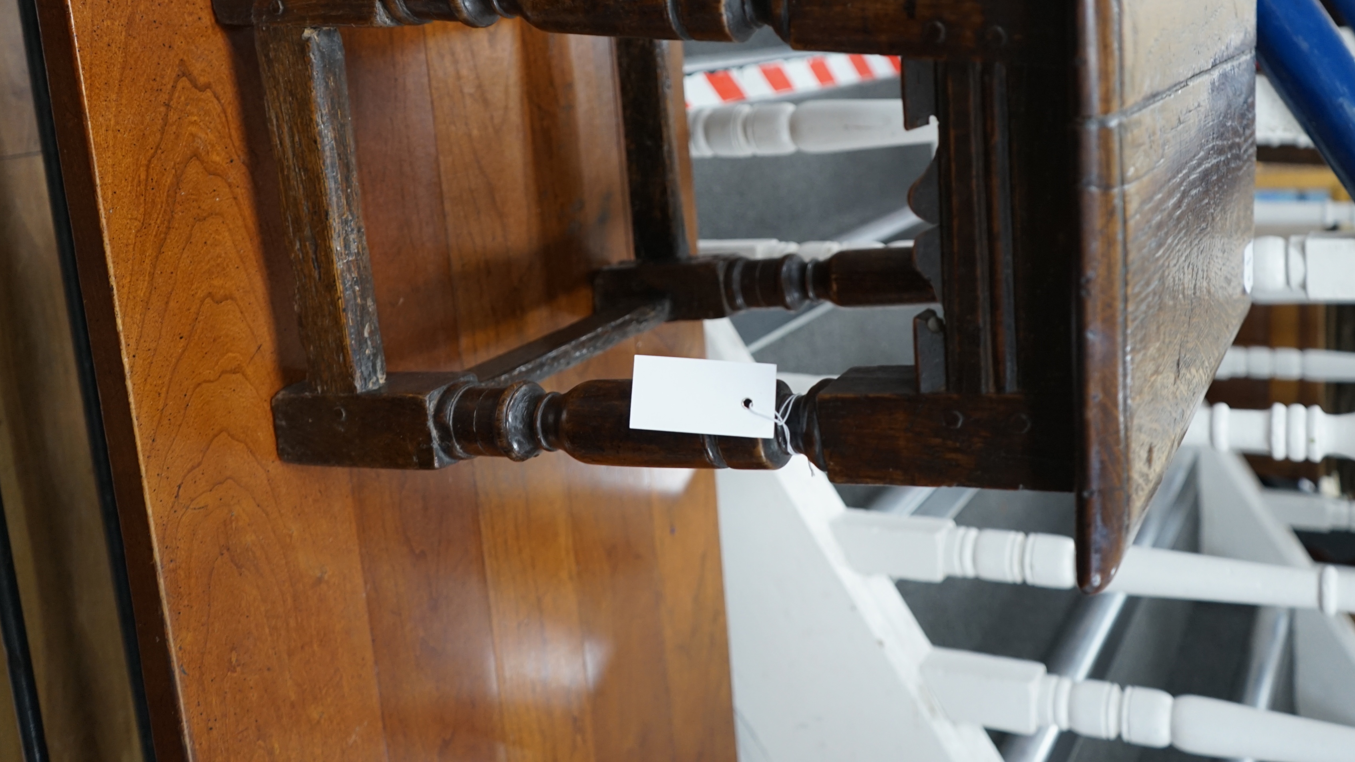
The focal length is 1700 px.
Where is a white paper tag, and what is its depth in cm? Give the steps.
Pixel: (703, 397)
Edges: (630, 390), (775, 402)
Apparent size = √((775 − 630)² + (402 − 390)²) = 145 px
True size ≈ 8.7 cm
Depth = focal length × true size ÷ apparent size = 1700 × 8.7 ÷ 145 = 102.0 cm
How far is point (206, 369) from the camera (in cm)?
102.8
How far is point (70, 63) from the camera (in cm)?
96.1
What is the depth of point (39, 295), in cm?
122.5
